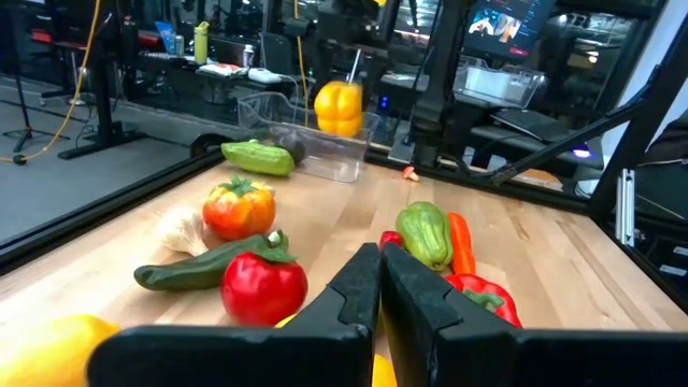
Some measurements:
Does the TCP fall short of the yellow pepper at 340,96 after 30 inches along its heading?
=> No
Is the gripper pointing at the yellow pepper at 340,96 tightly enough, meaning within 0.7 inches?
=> No
